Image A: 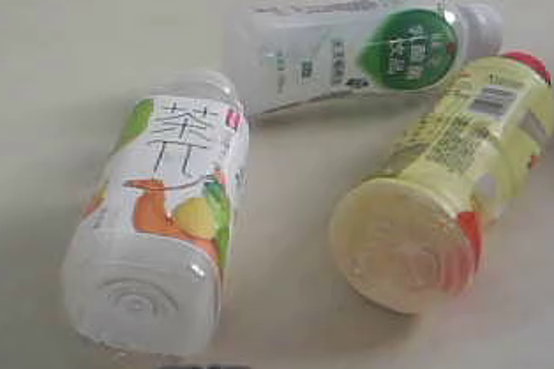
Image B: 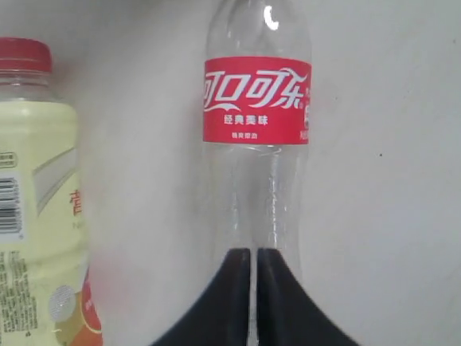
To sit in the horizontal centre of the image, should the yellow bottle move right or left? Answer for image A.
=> left
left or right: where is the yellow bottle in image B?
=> left
